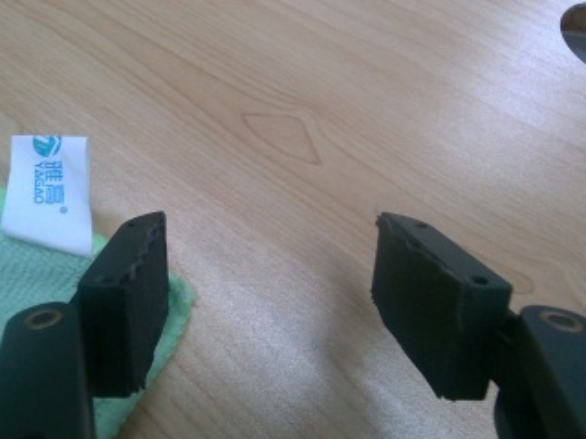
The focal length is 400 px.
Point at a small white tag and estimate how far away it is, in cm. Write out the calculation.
Location: (48, 220)
Endpoints: (46, 136), (46, 246)
Size in the image = 246 - 136 = 110 px
Physical size ≈ 3.0 cm
Distance from the camera = focal length * physical size / size in the image = 400 * 3.0 / 110 = 10.9 cm
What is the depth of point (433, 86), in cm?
15.1
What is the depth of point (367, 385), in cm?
10.5
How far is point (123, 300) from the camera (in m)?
0.065
